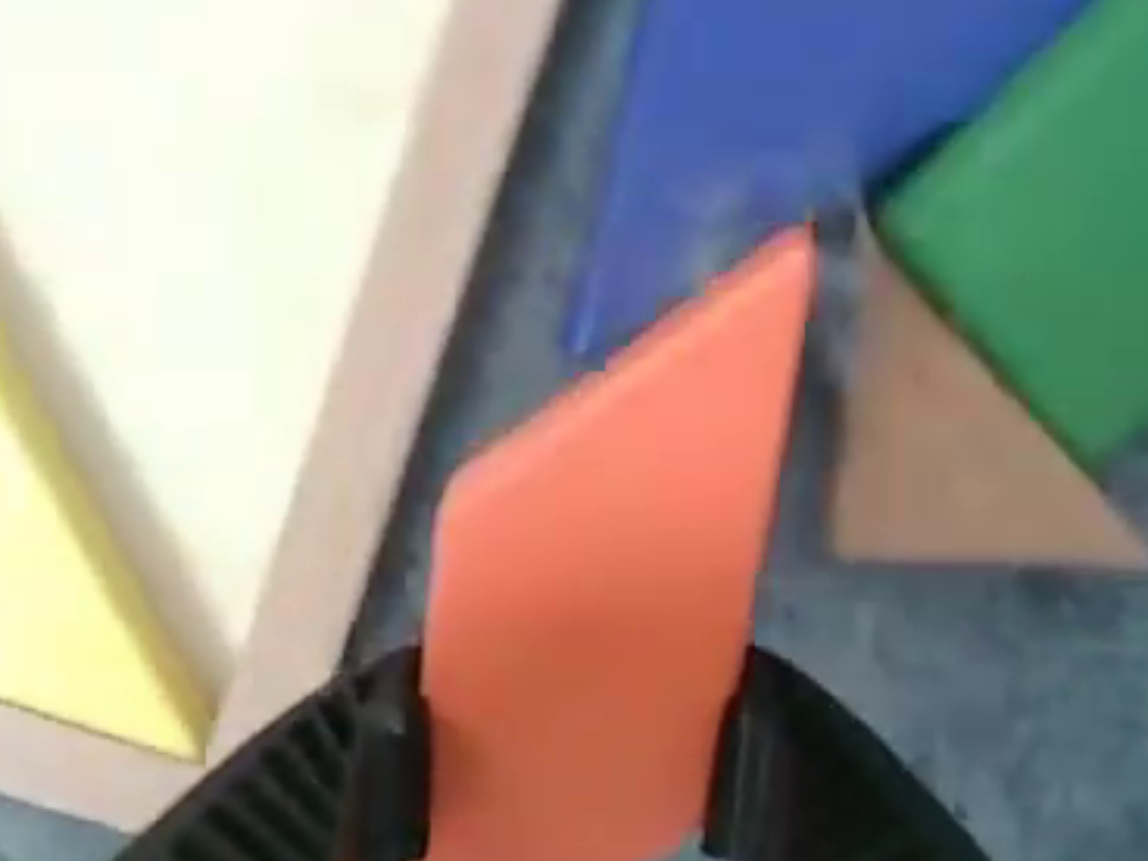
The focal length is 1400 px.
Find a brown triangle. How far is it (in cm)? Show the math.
Location: (965, 453)
Edge pixels: (832, 555), (1011, 394)
Size in the image = √((1011 − 832)² + (555 − 394)²) = 241 px
Real size ≈ 2.4 cm
Distance = focal length × real size / size in the image = 1400 × 2.4 / 241 = 13.9 cm
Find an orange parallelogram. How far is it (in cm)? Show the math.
Location: (597, 569)
Edge pixels: (428, 590), (747, 646)
Size in the image = √((747 − 428)² + (646 − 590)²) = 324 px
Real size ≈ 2.8 cm
Distance = focal length × real size / size in the image = 1400 × 2.8 / 324 = 12.1 cm
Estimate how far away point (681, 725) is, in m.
0.125
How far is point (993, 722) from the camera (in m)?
0.157
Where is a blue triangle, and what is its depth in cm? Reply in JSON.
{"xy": [806, 63], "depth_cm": 13.4}
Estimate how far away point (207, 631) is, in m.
0.147
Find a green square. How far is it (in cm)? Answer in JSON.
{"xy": [1102, 191], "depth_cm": 13.5}
